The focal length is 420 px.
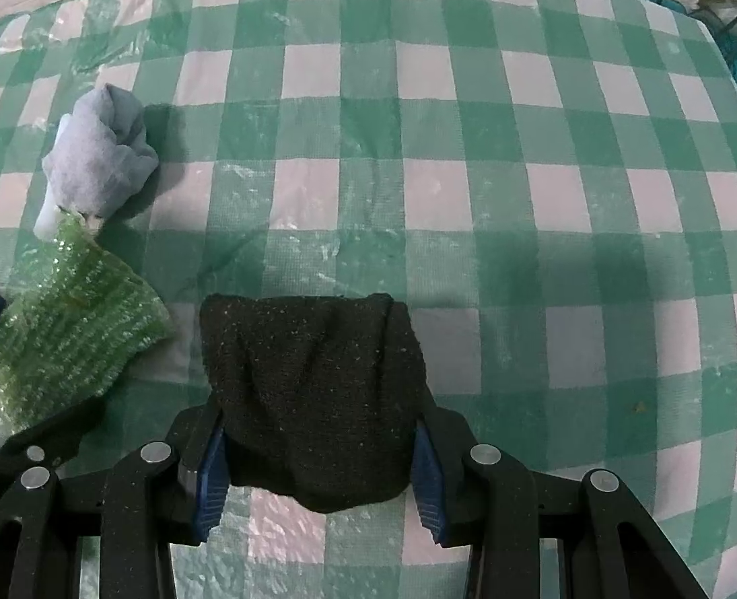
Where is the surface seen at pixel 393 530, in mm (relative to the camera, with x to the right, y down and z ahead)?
(12, 90, 145)

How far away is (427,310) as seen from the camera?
0.557 ft

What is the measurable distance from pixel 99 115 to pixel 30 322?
10.1 cm

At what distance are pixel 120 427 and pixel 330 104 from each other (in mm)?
179

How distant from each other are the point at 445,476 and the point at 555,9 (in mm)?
251

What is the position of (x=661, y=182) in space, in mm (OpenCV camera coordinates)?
(159, -58, 175)

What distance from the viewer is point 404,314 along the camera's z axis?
0.106 meters

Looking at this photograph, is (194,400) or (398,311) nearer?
(398,311)

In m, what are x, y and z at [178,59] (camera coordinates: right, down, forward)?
(-0.103, -0.133, 0.185)

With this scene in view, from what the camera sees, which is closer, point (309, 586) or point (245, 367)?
point (245, 367)

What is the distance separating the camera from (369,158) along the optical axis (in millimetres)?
182

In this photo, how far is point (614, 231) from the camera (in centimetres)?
17.4

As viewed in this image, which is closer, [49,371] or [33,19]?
[49,371]

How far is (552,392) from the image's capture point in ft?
0.527

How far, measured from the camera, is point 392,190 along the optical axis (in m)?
0.180

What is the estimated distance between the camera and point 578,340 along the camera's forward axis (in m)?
0.165

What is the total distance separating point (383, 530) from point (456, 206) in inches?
5.45

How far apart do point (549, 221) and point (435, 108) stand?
3.00 inches

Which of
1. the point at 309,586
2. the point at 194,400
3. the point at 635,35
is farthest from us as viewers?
the point at 635,35

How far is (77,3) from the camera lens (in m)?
0.178

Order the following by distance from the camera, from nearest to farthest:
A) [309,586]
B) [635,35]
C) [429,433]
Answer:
[429,433], [309,586], [635,35]

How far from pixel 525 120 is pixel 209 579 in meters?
0.252

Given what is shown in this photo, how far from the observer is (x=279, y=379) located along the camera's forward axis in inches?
3.56
